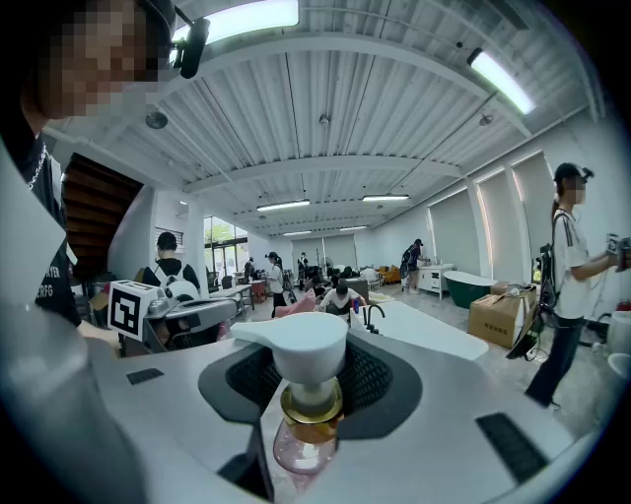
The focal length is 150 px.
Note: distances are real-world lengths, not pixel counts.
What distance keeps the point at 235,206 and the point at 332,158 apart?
105.49 inches

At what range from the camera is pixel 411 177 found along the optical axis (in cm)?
275.2

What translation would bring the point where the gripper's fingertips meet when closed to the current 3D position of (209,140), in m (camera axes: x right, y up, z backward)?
(-1.273, 1.470, -1.224)

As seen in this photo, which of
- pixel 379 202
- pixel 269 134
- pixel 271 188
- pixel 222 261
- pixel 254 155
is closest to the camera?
pixel 269 134

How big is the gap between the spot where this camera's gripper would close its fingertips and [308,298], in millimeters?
1716

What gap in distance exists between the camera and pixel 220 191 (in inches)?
102.37

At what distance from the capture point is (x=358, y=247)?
5678 mm

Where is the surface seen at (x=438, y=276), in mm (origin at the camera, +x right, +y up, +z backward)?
(3065, -517, -3019)

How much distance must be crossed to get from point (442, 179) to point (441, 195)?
518mm

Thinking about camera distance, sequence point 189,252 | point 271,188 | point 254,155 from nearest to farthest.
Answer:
point 254,155, point 189,252, point 271,188

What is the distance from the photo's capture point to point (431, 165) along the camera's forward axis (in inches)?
83.02

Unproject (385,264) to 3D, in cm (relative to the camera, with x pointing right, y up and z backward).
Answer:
(298.6, -37.9, -578.1)

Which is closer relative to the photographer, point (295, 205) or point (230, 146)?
point (230, 146)

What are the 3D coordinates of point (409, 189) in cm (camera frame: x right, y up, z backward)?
(255.6, 175.6, -337.5)

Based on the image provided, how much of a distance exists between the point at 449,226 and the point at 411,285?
1.95 metres

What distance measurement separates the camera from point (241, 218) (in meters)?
3.93

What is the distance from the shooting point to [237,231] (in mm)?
5341

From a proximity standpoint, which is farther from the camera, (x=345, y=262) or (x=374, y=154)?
(x=345, y=262)

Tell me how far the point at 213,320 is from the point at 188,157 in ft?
8.30

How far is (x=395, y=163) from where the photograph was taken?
6.855 feet

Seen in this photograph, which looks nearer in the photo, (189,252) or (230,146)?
(230,146)

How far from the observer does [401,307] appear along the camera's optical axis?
1.74m

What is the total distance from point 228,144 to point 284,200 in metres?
2.07

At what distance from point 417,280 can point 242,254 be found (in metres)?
6.05

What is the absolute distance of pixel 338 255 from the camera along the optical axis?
5.65 meters

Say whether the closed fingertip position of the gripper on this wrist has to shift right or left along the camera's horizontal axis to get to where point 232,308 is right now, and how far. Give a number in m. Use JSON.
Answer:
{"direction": "left", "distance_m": 0.111}

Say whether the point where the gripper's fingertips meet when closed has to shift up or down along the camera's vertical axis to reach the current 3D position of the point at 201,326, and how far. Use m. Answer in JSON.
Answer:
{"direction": "down", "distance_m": 0.037}
